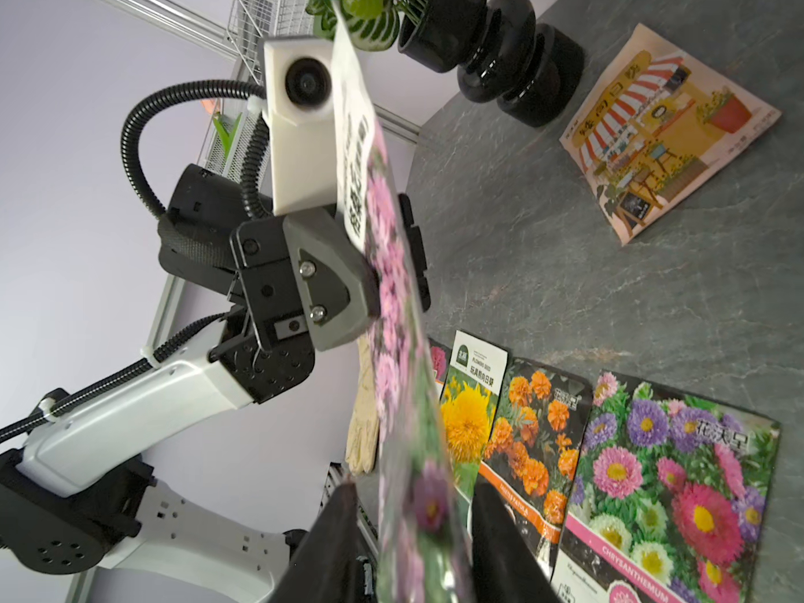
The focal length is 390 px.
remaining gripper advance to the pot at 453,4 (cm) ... 36.1
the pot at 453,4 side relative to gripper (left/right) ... right
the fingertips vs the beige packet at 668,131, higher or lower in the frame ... lower
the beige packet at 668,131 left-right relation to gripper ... right
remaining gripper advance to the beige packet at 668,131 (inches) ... 10.0
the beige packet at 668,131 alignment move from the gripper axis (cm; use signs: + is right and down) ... 19.6, -5.6
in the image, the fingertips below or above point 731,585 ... above
